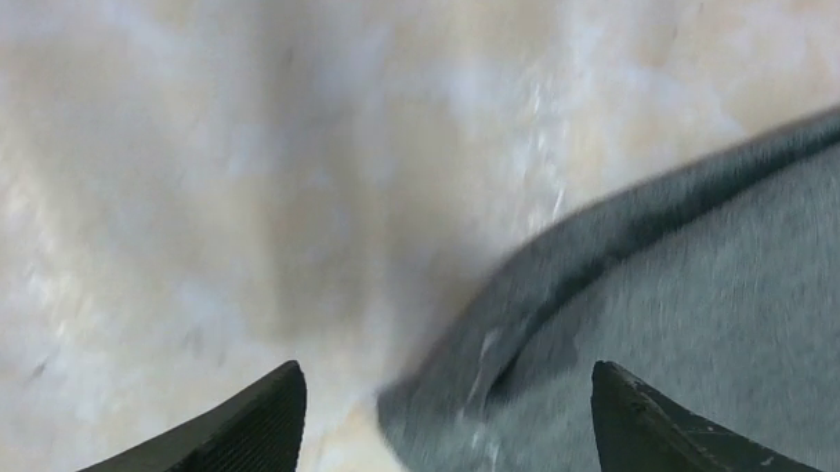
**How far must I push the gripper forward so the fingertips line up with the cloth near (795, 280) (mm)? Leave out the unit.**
45

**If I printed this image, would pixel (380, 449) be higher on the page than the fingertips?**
no

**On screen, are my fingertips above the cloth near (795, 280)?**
no

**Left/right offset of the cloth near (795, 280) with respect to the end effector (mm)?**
110 to the right

